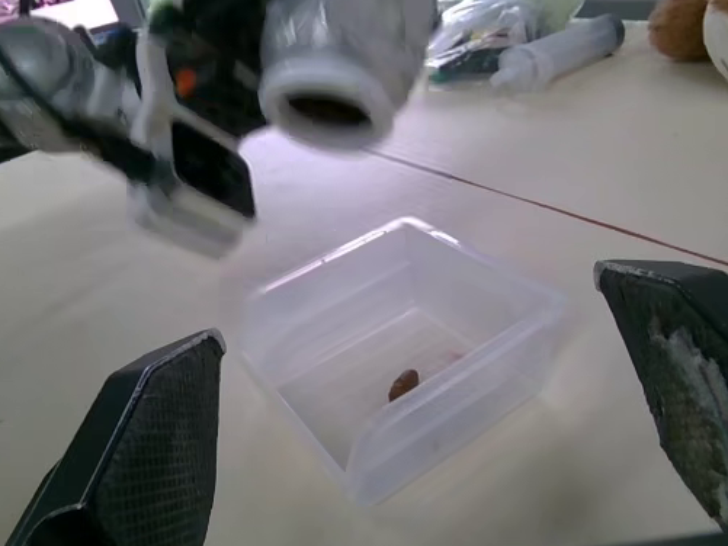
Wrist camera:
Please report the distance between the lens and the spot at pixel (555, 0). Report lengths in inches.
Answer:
23.6in
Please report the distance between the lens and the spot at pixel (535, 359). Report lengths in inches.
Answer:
8.7in
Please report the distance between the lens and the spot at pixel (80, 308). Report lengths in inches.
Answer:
13.8in
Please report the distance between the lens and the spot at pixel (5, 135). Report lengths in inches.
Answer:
10.8in
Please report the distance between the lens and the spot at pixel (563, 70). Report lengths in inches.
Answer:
21.4in
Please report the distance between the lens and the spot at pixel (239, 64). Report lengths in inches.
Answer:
9.2in
